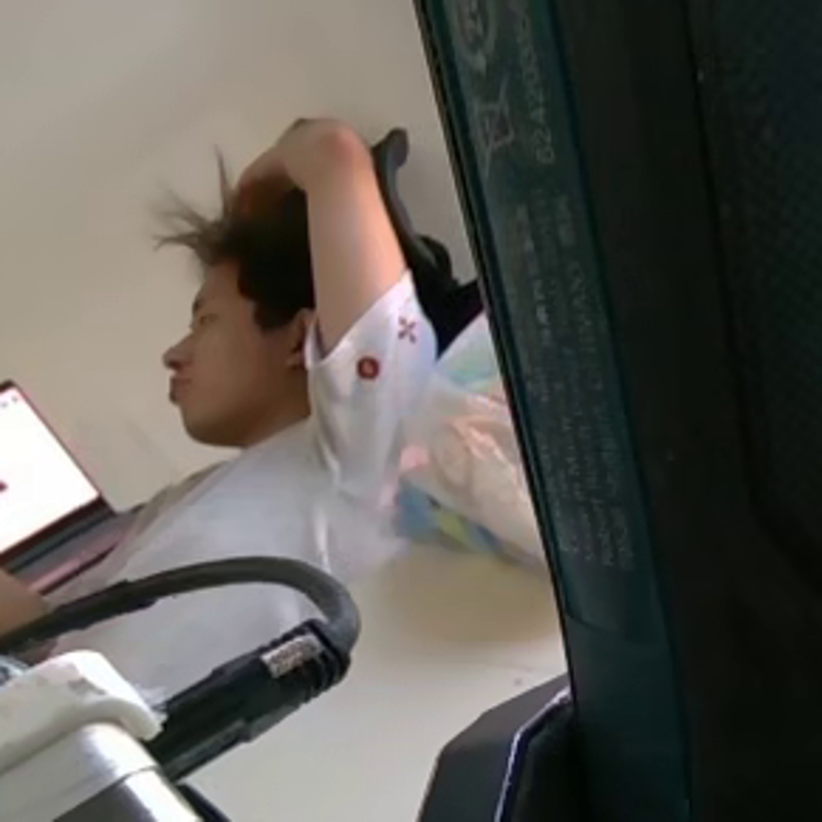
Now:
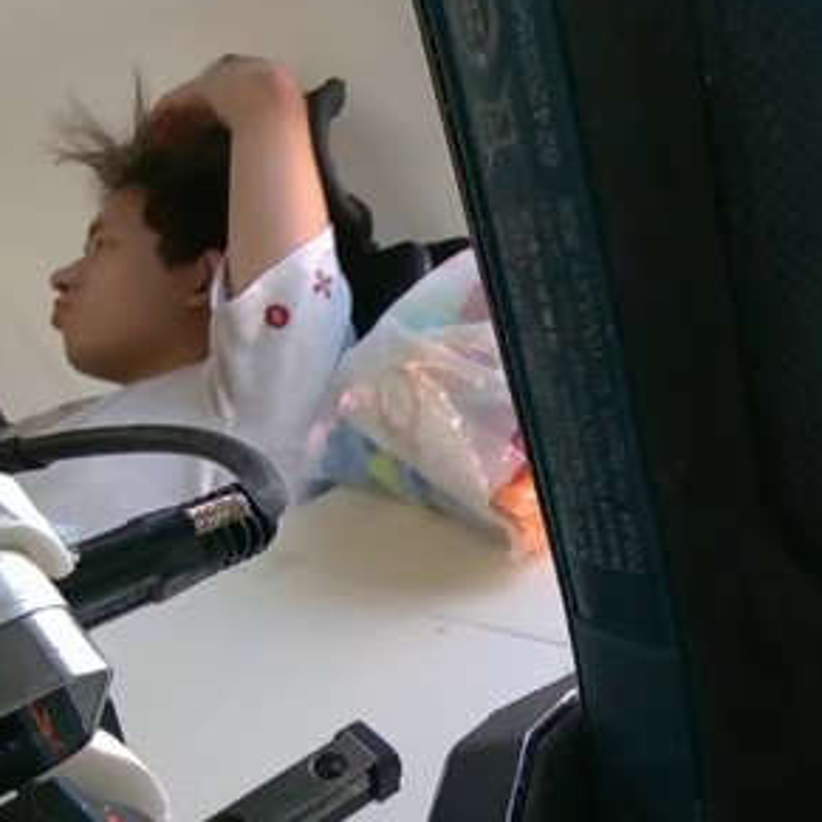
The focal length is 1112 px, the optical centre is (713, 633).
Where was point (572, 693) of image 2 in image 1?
on the gripper
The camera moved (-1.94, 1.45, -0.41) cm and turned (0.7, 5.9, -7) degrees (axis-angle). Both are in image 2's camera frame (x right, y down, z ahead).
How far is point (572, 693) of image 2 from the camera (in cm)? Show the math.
Match in image 1: it moves with the camera, so can't triangulate
Estimated depth ≈ 8.7 cm
